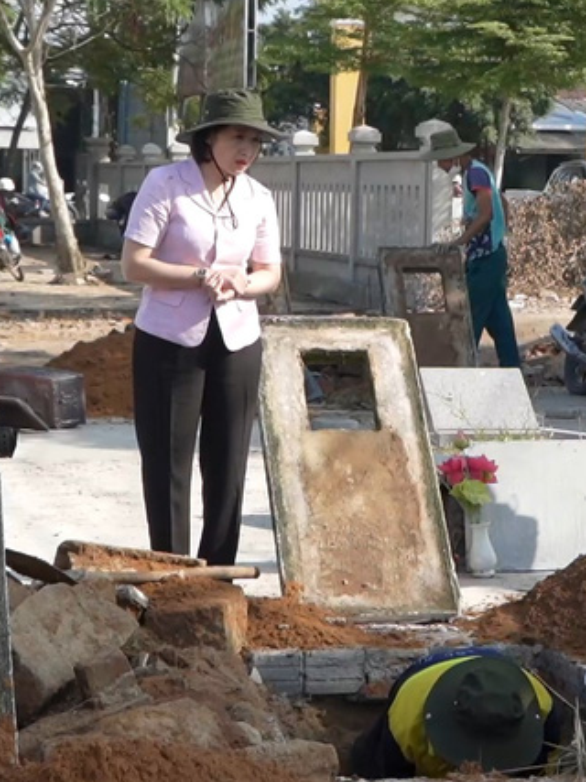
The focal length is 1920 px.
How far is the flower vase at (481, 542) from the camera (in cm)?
787.5
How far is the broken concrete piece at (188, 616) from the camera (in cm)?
603.5
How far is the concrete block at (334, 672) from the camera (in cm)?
631.6
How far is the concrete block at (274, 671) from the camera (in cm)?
625.0
